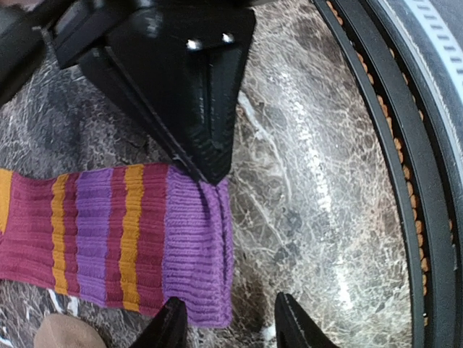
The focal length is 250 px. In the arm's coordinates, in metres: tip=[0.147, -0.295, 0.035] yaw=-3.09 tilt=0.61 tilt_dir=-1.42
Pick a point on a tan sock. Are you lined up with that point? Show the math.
Tan sock: at (60, 331)
Where the gripper would land if it went straight down: (234, 293)
Error right in the picture ≈ -0.109 m
Error up in the picture ≈ -0.037 m
Picture right, in the arm's axes = (cos(yaw), sin(yaw)) = (cos(-3.09), sin(-3.09)) = (-0.999, -0.052)
Picture up, in the arm's axes = (-sin(yaw), cos(yaw)) = (0.052, -0.999)
Move = error right · picture right + error up · picture up = -0.109 · (-0.999, -0.052) + (-0.037) · (0.052, -0.999) = (0.107, 0.043) m
Target = tip + move = (0.147, -0.295) + (0.107, 0.043) = (0.254, -0.252) m
Length of the move = √(0.107² + 0.043²) = 0.115 m
Lined up (within 0.02 m)? 0.115 ≥ 0.02, so no
